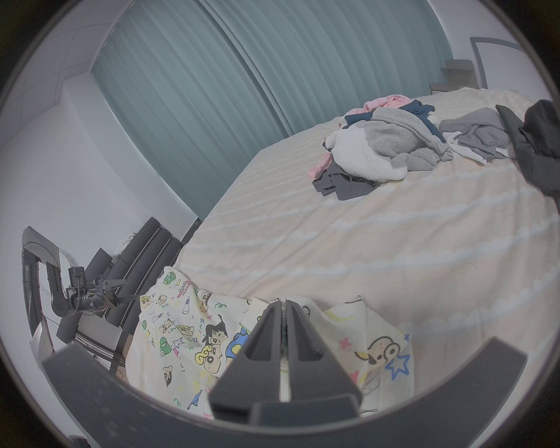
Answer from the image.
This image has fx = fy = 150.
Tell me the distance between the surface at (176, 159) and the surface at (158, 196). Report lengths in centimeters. Close to 51.3 centimeters.
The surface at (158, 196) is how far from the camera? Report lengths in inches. I'd estimate 59.3 inches.
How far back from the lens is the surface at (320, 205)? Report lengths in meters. It's roughly 0.298 meters from the lens.
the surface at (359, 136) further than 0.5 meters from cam nope
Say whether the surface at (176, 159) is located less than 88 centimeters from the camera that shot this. nope
